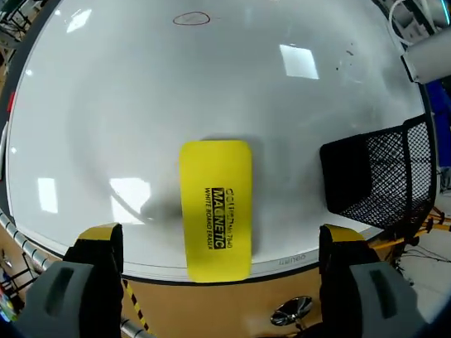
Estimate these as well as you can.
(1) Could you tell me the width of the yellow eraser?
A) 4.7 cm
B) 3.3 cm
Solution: A
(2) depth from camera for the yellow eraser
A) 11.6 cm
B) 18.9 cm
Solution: A
